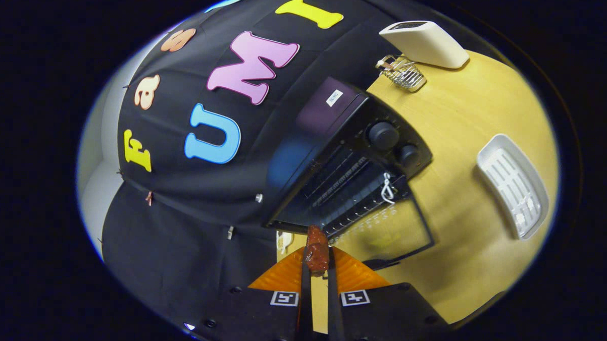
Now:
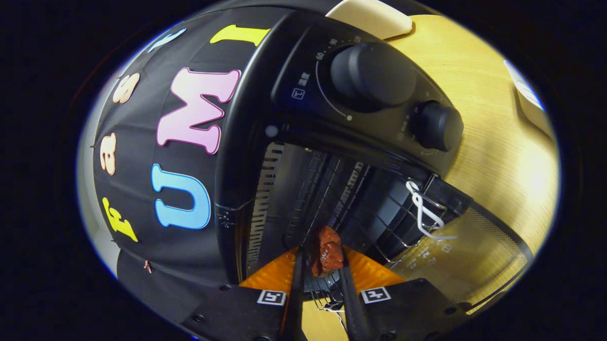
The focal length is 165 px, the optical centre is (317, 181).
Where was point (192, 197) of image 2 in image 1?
[225, 135]
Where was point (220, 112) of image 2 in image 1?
[272, 74]
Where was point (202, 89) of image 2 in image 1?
[261, 52]
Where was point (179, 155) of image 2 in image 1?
[224, 100]
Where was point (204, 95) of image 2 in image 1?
[262, 58]
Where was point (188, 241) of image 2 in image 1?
[205, 175]
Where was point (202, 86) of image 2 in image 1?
[261, 49]
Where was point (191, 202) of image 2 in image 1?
[222, 139]
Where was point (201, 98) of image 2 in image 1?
[258, 59]
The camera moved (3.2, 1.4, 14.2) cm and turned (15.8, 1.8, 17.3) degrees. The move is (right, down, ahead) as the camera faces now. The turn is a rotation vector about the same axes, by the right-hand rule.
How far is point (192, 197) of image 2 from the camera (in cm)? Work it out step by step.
Match in image 1: (225, 135)
Lens distortion: too large to triangulate
Estimated depth ≈ 53.1 cm
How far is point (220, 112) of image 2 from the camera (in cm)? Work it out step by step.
Match in image 1: (272, 74)
Lens distortion: too large to triangulate
Estimated depth ≈ 44.8 cm
